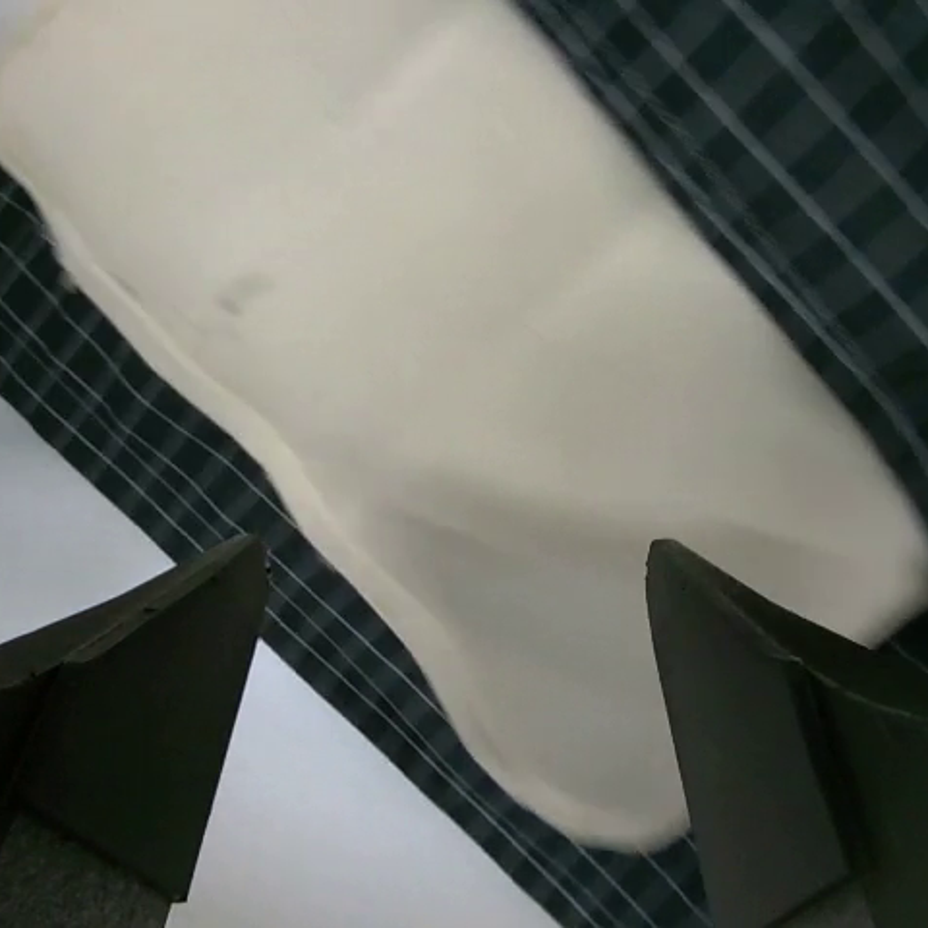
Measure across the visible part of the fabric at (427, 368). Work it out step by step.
True span ≈ 12.7 cm
Opposite edges: (280, 493), (651, 180)
Span in pixels = √((651 - 280)² + (493 - 180)²) = 485 px
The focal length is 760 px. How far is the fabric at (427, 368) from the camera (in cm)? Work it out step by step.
Distance = focal length · true span / span in pixels = 760 · 12.7 / 485 = 19.9 cm
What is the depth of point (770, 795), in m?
0.09
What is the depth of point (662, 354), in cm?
18.6
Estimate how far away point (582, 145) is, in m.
0.18
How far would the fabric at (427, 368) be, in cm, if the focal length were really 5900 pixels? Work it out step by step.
Distance = focal length · true span / span in pixels = 5900 · 12.7 / 485 = 154.5 cm
